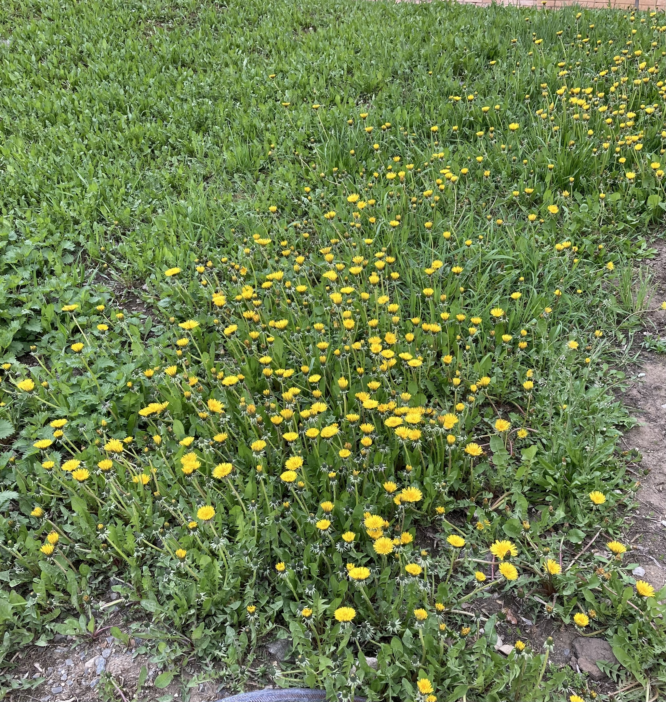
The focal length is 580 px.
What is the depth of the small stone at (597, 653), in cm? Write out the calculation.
Opposite edges: (577, 662), (618, 662)
Real size ≈ 14.1 cm
Size in the image = 618 - 577 = 41 px
Depth = focal length × real size / size in the image = 580 × 14.1 / 41 = 199.5 cm
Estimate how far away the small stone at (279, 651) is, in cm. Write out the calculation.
Opposite edges: (267, 648), (292, 648)
Real size ≈ 9.4 cm
Size in the image = 292 - 267 = 25 px
Depth = focal length × real size / size in the image = 580 × 9.4 / 25 = 218.1 cm
